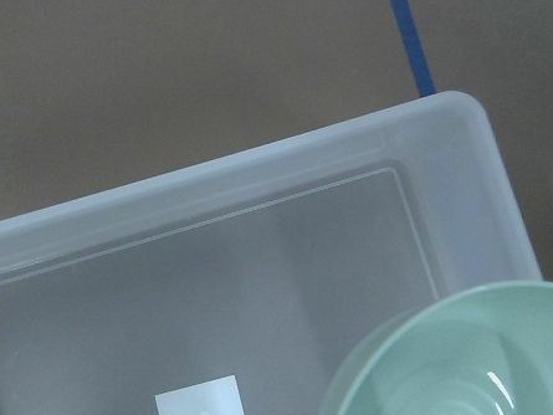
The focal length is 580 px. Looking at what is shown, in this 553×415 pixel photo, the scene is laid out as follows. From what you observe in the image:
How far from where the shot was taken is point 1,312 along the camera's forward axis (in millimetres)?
323

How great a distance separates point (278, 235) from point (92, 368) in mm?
127

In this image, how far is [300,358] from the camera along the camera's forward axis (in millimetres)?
326

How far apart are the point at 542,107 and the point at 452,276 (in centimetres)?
11.6

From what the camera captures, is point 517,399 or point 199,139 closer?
point 517,399

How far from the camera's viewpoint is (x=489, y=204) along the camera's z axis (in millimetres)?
248

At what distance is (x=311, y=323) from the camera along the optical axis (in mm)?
327

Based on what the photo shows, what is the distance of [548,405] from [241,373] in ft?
0.528

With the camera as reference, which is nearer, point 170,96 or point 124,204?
point 124,204

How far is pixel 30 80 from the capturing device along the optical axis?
1.094 ft

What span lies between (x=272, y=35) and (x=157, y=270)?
0.500 ft

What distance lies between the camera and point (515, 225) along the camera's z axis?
23.7 centimetres

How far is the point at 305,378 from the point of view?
325mm

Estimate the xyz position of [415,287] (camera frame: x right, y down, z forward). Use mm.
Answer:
(80, 46, 331)

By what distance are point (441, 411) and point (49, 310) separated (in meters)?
0.215

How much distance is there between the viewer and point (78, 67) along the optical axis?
335 mm

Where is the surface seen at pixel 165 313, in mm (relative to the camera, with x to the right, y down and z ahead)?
(-62, 60, 326)

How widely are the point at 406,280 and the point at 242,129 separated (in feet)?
0.420

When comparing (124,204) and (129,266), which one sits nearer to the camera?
(124,204)

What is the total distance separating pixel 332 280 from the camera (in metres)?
0.330

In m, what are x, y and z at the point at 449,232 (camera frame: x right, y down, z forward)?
(0.094, 0.014, 0.315)
